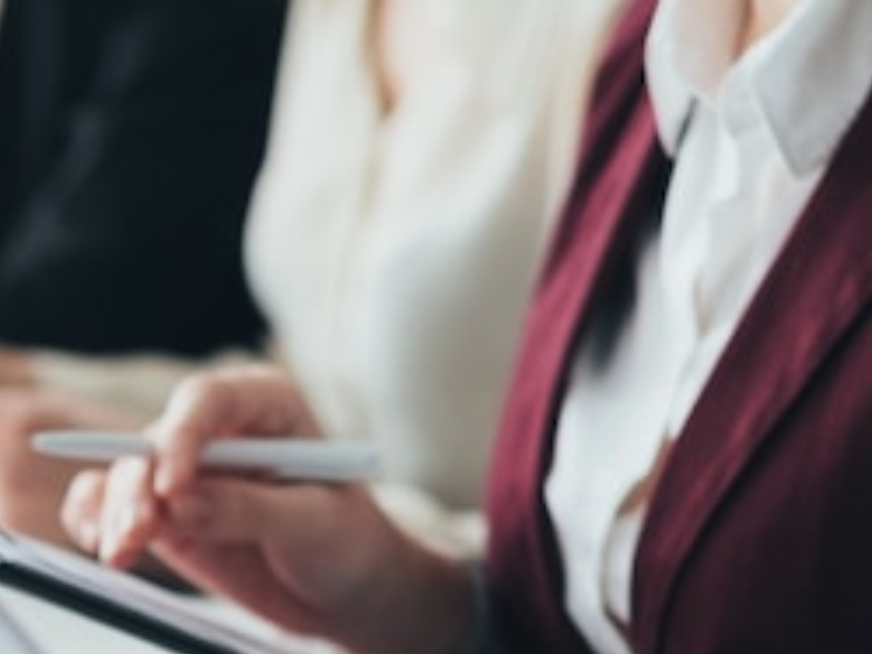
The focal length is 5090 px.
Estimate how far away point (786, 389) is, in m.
1.82
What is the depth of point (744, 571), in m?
1.84
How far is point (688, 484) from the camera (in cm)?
186.3
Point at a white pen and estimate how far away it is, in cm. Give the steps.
Pixel: (225, 456)
Edges: (33, 442), (379, 466)
Size in pixels = √((379 - 33)² + (466 - 442)²) = 347 px
Physical size ≈ 13.9 cm
Distance from the camera = focal length × physical size / size in pixels = 5090 × 13.9 / 347 = 203.9 cm
